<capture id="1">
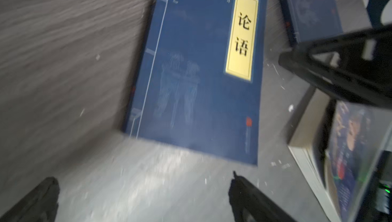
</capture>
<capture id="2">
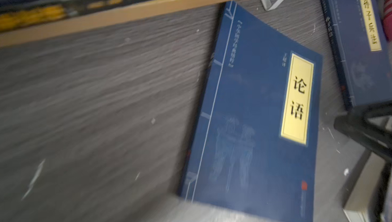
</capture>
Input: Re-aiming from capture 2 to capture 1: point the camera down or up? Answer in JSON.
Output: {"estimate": "down"}
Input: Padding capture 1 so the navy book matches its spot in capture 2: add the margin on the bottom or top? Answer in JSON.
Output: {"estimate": "top"}
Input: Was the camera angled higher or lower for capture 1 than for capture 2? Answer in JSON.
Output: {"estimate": "lower"}
